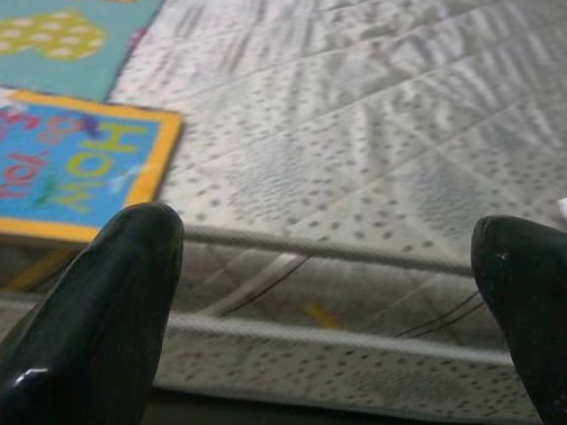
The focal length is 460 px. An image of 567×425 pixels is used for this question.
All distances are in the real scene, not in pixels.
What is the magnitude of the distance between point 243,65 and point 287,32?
10.5cm

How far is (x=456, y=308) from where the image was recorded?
1.086 ft

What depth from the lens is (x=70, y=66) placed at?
45.9 cm

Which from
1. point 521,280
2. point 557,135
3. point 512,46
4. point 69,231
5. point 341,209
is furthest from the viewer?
point 512,46

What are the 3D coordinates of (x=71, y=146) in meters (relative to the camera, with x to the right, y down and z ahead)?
(-0.166, -0.052, 0.364)

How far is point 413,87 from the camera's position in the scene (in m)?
0.502

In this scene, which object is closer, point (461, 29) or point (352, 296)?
point (352, 296)

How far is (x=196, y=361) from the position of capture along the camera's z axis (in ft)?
1.284

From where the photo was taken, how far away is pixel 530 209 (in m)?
0.381

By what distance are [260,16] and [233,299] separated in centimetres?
40.7

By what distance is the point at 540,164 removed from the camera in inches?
16.78

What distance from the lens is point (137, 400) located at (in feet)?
0.257

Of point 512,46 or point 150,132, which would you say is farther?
point 512,46

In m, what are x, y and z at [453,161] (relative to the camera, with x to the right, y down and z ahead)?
(0.157, -0.047, 0.416)

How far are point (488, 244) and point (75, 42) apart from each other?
1.698 feet

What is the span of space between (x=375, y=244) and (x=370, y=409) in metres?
0.199

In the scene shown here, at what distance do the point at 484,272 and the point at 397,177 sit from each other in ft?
1.015

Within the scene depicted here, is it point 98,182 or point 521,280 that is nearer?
point 521,280

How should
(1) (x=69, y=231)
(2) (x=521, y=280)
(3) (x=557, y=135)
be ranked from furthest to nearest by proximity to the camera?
1. (3) (x=557, y=135)
2. (1) (x=69, y=231)
3. (2) (x=521, y=280)

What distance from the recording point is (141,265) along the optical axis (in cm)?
7.6

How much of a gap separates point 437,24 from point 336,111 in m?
0.291

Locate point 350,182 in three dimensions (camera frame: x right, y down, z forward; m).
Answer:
(0.056, -0.025, 0.385)

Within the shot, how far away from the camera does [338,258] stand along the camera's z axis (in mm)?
331
